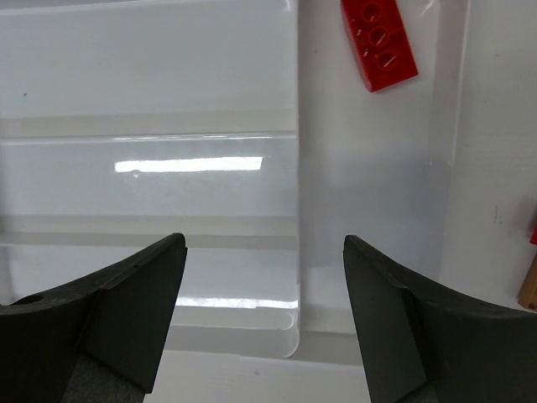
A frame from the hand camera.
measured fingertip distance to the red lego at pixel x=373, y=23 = 159 mm.
